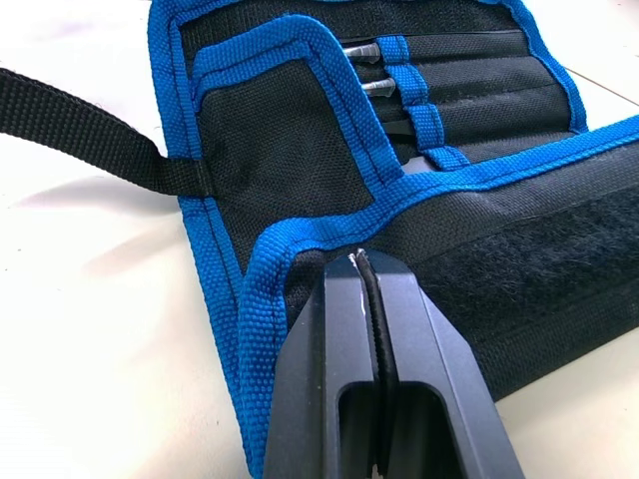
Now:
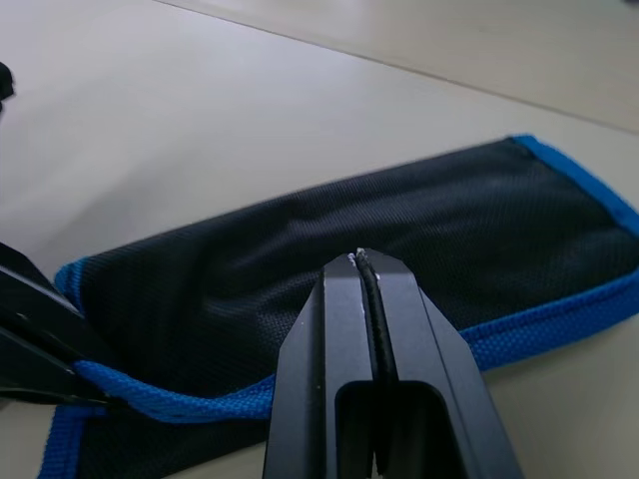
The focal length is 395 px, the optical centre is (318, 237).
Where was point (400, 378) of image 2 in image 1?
on the gripper
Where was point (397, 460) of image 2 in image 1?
on the gripper
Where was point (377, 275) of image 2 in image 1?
on the gripper
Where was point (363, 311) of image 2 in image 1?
on the gripper
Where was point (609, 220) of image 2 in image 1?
out of view
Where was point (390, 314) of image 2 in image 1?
on the gripper
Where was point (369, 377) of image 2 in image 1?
on the gripper
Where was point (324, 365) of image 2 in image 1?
on the gripper
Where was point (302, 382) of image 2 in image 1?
on the gripper
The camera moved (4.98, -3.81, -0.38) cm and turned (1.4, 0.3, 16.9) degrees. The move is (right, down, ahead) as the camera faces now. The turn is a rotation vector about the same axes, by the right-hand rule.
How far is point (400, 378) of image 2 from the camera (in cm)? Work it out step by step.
In image 1: it moves with the camera, so can't triangulate
Estimated depth ~ 5.8 cm
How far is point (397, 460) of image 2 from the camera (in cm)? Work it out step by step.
In image 1: it moves with the camera, so can't triangulate
Estimated depth ~ 6.3 cm
